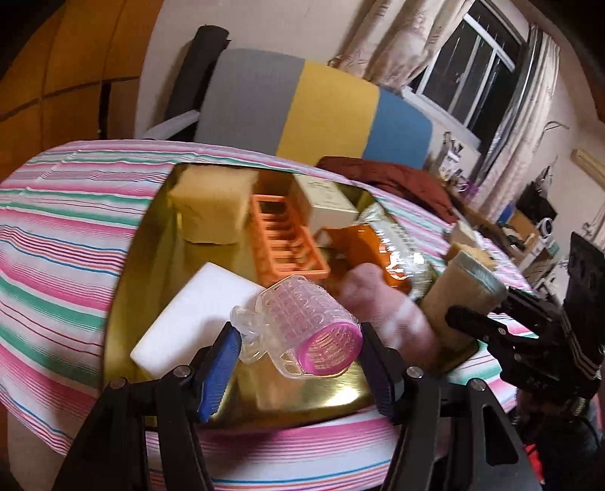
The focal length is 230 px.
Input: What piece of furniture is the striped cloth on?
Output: Table
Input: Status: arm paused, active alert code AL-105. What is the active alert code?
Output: The code is AL-105.
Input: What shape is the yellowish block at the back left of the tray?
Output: It is roughly a cube with rounded edges.
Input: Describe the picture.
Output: Black robot grippers reach around a clear plastic cup-like object with a pink rim above a gold tray of assorted items on a striped tablecloth.
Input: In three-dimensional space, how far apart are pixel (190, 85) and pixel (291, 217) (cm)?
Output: 102.8 cm
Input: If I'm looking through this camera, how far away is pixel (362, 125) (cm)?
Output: 89.1 cm
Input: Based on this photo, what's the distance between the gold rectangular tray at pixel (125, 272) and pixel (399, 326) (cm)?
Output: 18.4 cm
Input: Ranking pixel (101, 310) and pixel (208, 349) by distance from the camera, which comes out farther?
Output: Pixel (101, 310)
